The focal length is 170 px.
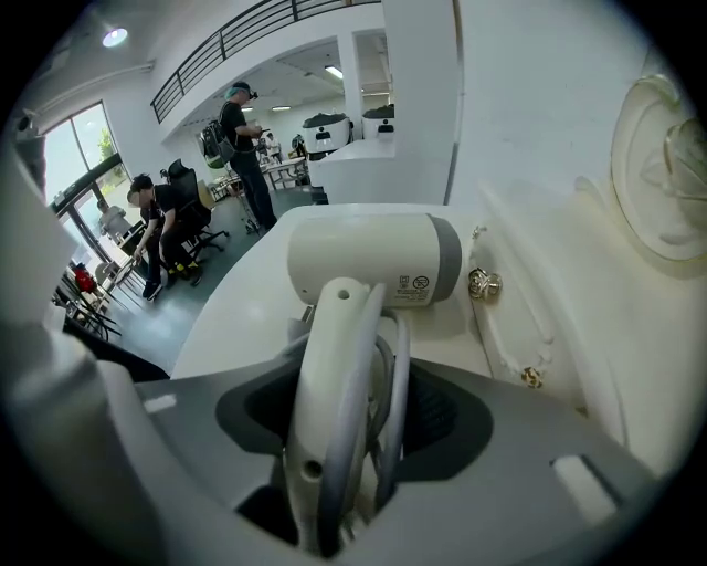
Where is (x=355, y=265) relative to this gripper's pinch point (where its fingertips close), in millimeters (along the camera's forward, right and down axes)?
(-2, 9, -60)

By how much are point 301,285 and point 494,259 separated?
5.82 inches

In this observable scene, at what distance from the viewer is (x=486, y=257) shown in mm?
108

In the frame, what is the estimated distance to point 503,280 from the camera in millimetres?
92

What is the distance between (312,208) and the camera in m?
0.31

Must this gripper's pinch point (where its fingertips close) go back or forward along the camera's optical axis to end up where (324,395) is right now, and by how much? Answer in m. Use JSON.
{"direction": "back", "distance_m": 0.041}

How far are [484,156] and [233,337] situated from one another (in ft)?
2.17

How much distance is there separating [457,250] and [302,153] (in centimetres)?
495.0

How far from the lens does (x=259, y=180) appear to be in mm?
1591

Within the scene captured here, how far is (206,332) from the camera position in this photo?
0.511 ft

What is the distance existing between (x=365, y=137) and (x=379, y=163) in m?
1.67

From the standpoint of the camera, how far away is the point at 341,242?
106 millimetres

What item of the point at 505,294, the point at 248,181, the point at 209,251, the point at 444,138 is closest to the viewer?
the point at 505,294

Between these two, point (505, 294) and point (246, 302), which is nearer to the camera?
point (505, 294)

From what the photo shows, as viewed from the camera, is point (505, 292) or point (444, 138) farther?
point (444, 138)

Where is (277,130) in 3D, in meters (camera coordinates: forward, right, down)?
(3.463, -2.036, -4.005)

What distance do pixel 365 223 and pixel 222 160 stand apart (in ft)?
6.70

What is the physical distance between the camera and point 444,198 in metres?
0.73

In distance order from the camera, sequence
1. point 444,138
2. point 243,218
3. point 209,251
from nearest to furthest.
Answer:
point 444,138 → point 209,251 → point 243,218

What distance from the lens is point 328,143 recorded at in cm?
170.8

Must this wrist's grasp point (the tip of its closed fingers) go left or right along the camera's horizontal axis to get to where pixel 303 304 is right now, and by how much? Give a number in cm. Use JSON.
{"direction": "left", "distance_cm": 4.2}

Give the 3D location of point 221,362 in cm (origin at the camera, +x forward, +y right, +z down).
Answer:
(12.9, -12.8, 8.3)

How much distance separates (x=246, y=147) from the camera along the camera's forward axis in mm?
1286

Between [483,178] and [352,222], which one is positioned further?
[483,178]

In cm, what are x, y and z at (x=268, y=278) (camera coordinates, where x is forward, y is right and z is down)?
(19.9, -10.6, 0.1)

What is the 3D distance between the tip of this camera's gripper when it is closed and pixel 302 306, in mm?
74
